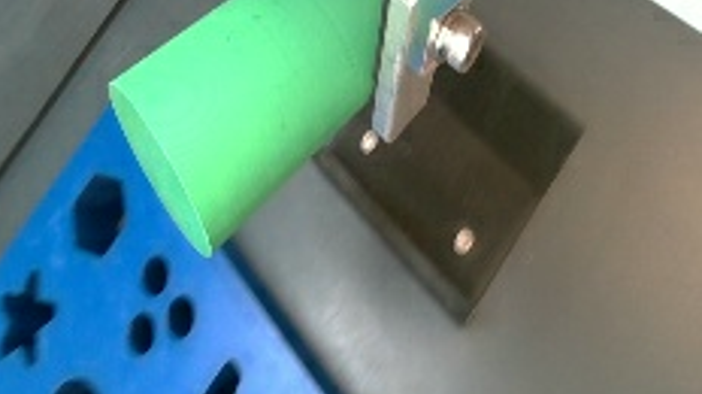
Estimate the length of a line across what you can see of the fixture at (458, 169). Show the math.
True size: about 10.8 cm
Edge pixels: (389, 240), (536, 92)
Size in pixels = sqrt((536 - 389)^2 + (240 - 92)^2) = 209 px
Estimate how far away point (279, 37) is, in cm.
12.4
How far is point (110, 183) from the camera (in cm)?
32.9
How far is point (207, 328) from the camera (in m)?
0.272
